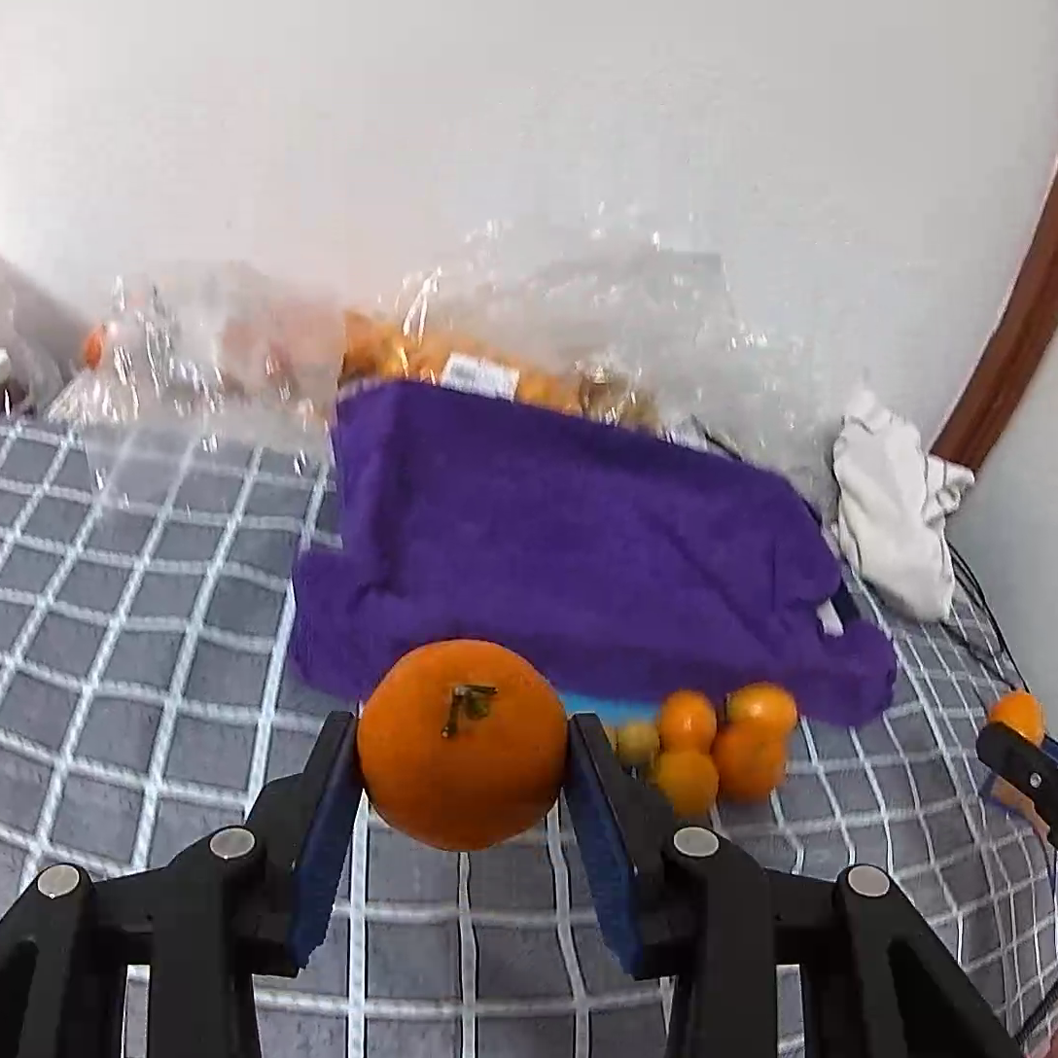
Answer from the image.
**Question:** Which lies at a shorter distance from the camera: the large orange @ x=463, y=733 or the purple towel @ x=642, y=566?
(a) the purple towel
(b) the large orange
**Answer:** (b)

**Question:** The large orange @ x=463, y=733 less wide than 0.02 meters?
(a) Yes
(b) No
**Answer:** (b)

